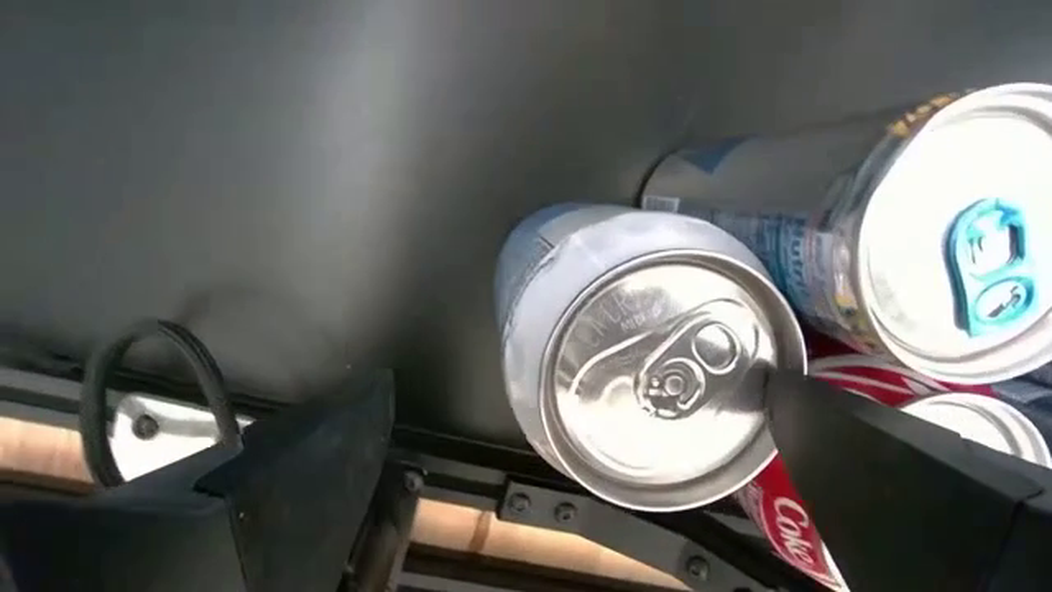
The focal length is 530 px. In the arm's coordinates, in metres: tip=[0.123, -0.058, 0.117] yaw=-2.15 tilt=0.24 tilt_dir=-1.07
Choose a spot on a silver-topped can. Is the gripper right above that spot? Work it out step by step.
Silver-topped can: pixel (650, 387)
Going straight down, the gripper lands at: (580, 393)
Offset right in the image ≈ 0.013 m
Offset up in the image ≈ 0.002 m
Image right, in the arm's axes = (cos(yaw), sin(yaw)) = (cos(-2.15), sin(-2.15)) = (-0.547, -0.837)
Image up, in the arm's axes = (-sin(yaw), cos(yaw)) = (0.837, -0.547)
Move = offset right × image right + offset up × image up = 0.013 × (-0.547, -0.837) + 0.002 × (0.837, -0.547) = (-0.005, -0.012) m
New position = tip + move = (0.123, -0.058) + (-0.005, -0.012) = (0.118, -0.070) m
Length of the move = √((-0.005)² + (-0.012)²) = 0.013 m
Lined up (within 0.02 m)? 0.013 < 0.02, so yes
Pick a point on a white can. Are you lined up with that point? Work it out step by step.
White can: pixel (970, 262)
Going straight down, the gripper lands at: (580, 393)
Offset right in the image ≈ 0.064 m
Offset up in the image ≈ 0.028 m
Image right, in the arm's axes = (cos(yaw), sin(yaw)) = (cos(-2.15), sin(-2.15)) = (-0.547, -0.837)
Image up, in the arm's axes = (-sin(yaw), cos(yaw)) = (0.837, -0.547)
Move = offset right × image right + offset up × image up = 0.064 × (-0.547, -0.837) + 0.028 × (0.837, -0.547) = (-0.012, -0.069) m
New position = tip + move = (0.123, -0.058) + (-0.012, -0.069) = (0.111, -0.127) m
Length of the move = √((-0.012)² + (-0.069)²) = 0.070 m
Lined up (within 0.02 m)? 0.070 ≥ 0.02, so no
